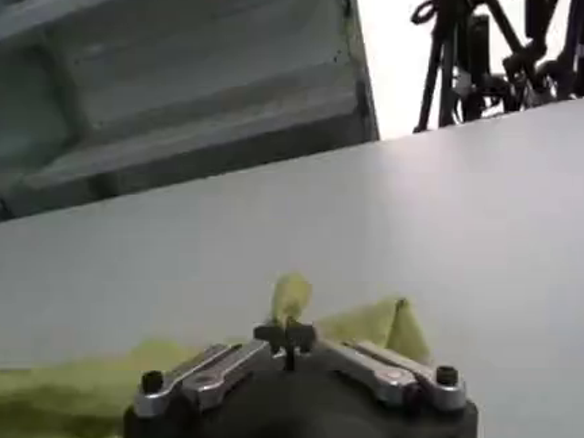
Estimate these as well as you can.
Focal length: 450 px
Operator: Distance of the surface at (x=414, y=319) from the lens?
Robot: 10.6 in
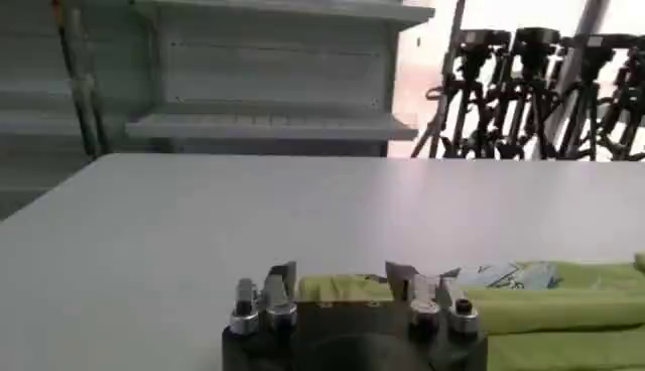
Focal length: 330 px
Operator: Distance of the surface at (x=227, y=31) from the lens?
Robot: 48.5 in
